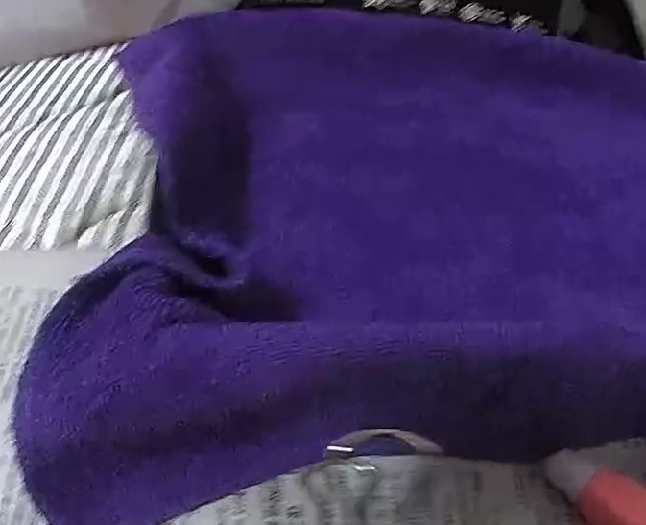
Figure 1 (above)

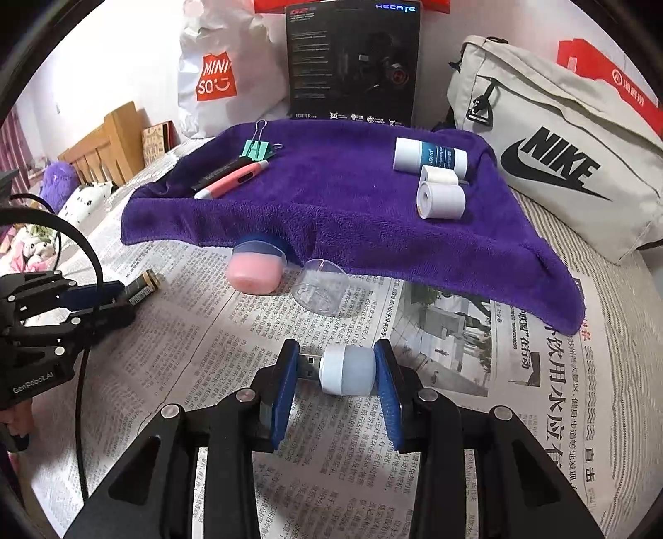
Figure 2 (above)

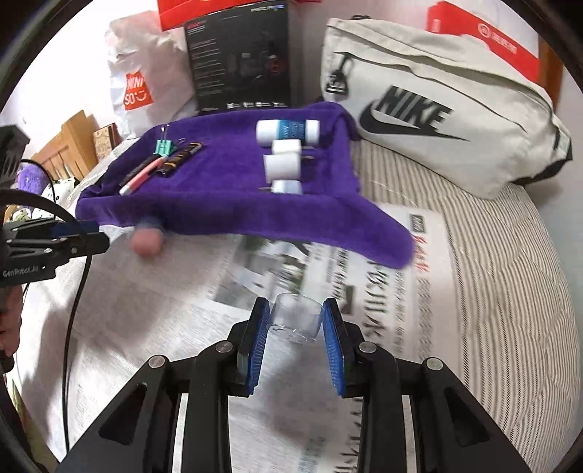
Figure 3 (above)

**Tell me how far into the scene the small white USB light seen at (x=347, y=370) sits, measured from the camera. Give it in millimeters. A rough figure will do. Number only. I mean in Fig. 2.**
101

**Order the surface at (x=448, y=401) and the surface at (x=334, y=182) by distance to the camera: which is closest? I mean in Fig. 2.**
surface at (x=448, y=401)

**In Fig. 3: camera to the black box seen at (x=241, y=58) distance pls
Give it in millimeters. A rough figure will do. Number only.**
290

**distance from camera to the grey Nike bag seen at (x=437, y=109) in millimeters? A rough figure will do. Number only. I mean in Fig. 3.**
183

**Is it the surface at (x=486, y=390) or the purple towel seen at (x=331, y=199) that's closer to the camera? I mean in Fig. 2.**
surface at (x=486, y=390)

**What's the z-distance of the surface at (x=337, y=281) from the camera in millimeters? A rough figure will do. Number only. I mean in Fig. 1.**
169

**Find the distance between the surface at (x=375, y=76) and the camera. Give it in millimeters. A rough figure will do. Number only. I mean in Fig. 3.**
209

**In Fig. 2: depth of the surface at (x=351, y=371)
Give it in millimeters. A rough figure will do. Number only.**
101

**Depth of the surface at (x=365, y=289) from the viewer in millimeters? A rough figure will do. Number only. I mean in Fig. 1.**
167

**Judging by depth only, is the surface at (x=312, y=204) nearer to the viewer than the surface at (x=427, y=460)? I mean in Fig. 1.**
No.

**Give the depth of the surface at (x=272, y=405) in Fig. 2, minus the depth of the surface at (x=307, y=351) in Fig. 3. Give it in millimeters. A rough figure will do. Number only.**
-54

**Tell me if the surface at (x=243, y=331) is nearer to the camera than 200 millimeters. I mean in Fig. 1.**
Yes.

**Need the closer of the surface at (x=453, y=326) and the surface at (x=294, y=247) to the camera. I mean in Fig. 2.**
surface at (x=453, y=326)

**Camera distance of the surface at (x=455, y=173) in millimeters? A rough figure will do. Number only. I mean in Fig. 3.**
218

